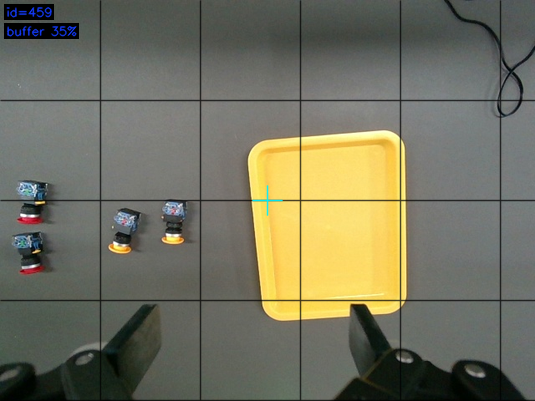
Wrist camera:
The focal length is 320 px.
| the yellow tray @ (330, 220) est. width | 26cm |
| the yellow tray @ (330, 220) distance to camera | 59cm |
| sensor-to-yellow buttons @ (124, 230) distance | 59cm |
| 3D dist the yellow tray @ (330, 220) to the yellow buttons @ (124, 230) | 38cm |
